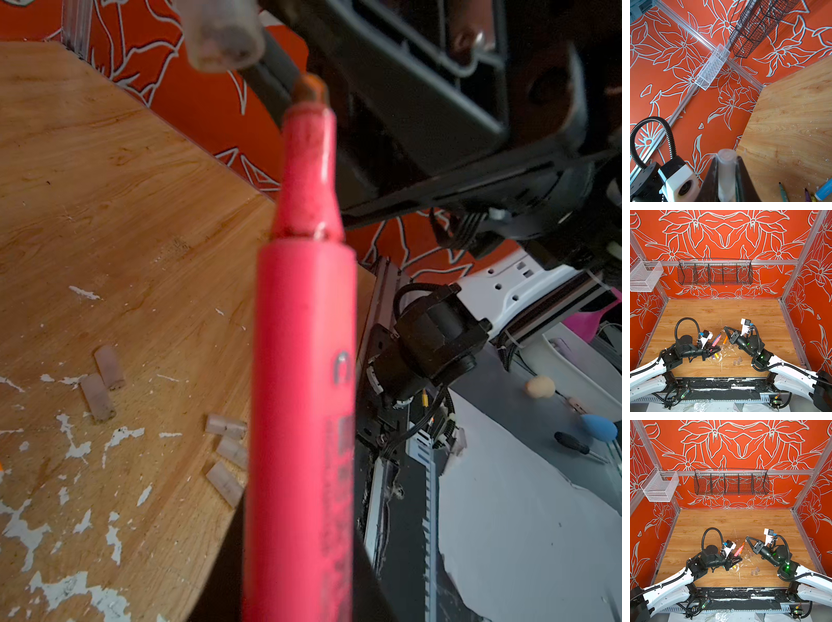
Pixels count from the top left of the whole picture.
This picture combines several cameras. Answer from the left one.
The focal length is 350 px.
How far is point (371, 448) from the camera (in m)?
0.392
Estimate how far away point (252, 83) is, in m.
0.088
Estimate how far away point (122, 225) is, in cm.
42.6
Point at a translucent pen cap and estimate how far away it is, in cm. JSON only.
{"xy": [223, 33], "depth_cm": 6.7}
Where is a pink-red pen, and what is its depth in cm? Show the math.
Position in the image: (303, 377)
Edges: (253, 348), (355, 349)
Span in pixels = sqrt((355 - 253)^2 + (349 - 348)^2) = 102 px
Physical span: about 1.4 cm
Distance = focal length * physical span / span in pixels = 350 * 1.4 / 102 = 4.8 cm
